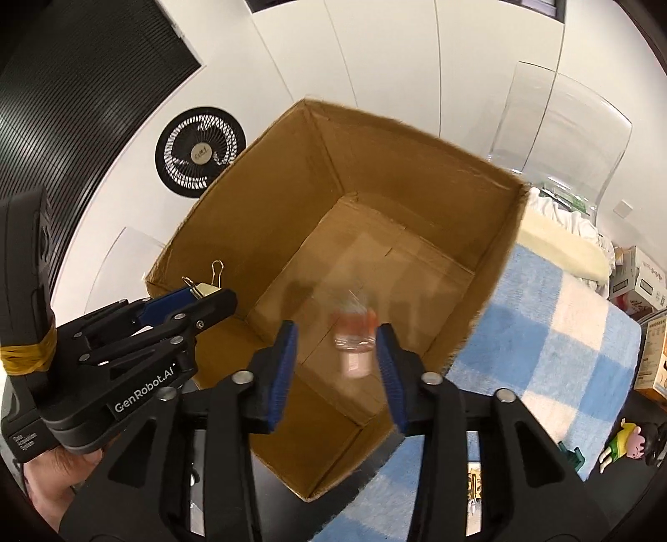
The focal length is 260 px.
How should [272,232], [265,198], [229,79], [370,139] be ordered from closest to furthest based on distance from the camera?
1. [370,139]
2. [265,198]
3. [272,232]
4. [229,79]

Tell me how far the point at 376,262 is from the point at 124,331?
1.077 feet

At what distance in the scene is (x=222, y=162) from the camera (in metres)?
0.540

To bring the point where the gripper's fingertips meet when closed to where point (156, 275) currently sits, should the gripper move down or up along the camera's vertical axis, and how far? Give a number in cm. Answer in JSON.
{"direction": "up", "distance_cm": 2.4}

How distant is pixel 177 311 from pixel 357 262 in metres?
0.294

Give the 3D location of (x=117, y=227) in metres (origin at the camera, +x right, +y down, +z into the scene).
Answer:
(-0.887, -0.147, 0.766)

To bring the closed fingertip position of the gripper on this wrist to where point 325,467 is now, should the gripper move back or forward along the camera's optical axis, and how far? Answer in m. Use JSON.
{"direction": "forward", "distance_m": 0.034}

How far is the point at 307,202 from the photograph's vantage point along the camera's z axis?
1.243ft

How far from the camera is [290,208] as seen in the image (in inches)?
14.11

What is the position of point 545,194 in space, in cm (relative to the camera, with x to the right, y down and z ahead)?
(69.0, -22.7, 60.3)

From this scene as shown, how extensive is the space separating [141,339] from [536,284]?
17.69 inches

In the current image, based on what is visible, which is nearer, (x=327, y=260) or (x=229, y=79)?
(x=327, y=260)

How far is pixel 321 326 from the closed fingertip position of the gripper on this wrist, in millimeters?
245

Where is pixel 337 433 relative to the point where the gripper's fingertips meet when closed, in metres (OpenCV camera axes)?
(0.002, 0.154, 0.114)

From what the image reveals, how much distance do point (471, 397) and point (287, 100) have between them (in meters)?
1.548

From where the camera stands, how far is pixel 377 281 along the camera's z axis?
1.208 ft

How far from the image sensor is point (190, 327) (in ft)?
0.373

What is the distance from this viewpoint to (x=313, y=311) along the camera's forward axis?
378 mm

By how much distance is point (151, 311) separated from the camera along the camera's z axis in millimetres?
138

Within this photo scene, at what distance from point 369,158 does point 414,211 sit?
9.7cm

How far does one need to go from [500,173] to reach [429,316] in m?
0.217

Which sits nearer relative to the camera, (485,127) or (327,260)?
(327,260)

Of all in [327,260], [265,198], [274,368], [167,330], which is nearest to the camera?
[274,368]

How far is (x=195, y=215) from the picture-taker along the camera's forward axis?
0.246 metres

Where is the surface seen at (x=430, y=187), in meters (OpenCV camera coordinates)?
(0.108, -0.085, 0.265)

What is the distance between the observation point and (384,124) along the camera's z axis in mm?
226

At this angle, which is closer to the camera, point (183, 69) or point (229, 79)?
point (183, 69)
